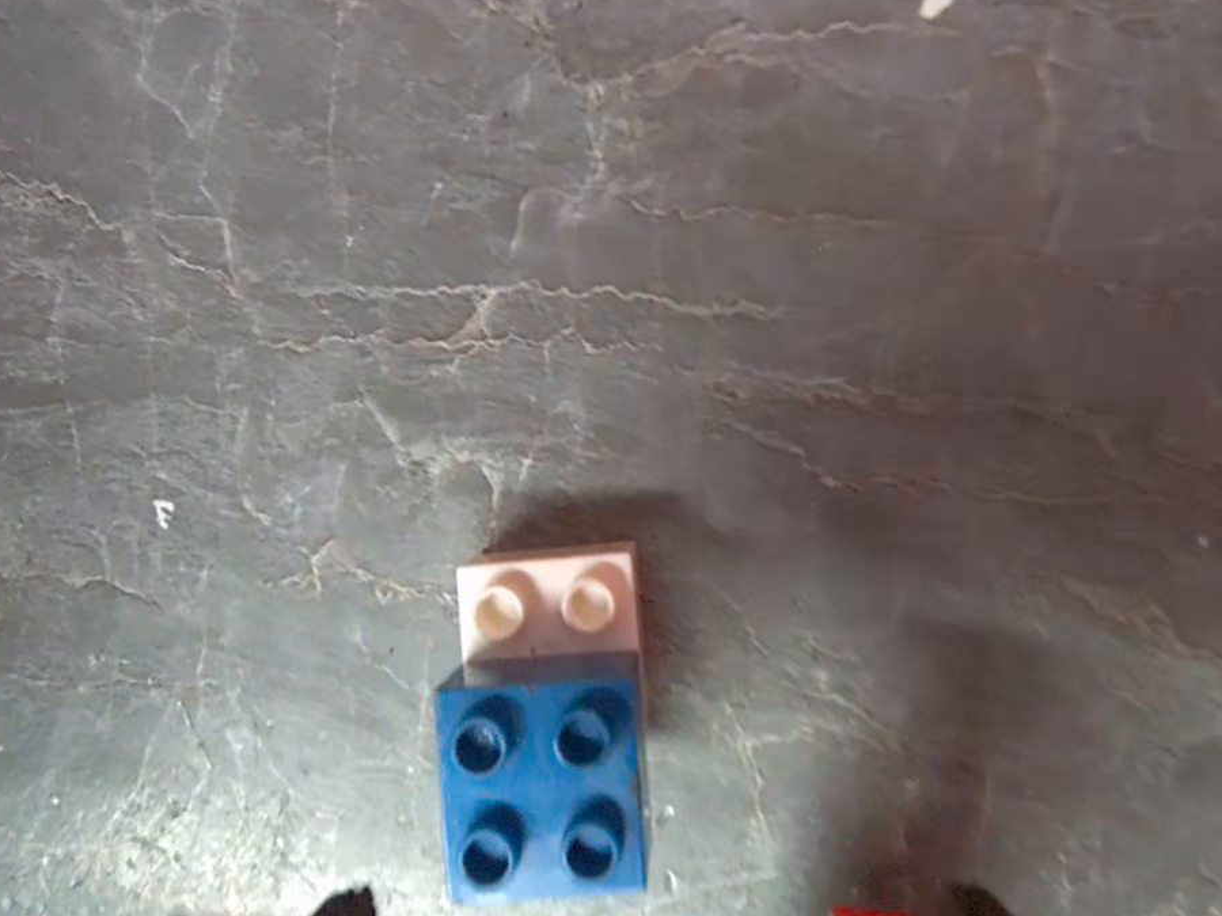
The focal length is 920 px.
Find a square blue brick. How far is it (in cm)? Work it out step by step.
Location: (537, 725)
Opposite edges: (441, 786), (638, 772)
Apparent size = sqrt((638 - 441)^2 + (786 - 772)^2) = 197 px
Physical size: about 3.1 cm
Distance from the camera = focal length * physical size / apparent size = 920 * 3.1 / 197 = 14.5 cm
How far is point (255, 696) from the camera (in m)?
0.19
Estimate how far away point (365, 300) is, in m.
0.19
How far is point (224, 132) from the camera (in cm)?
18.8
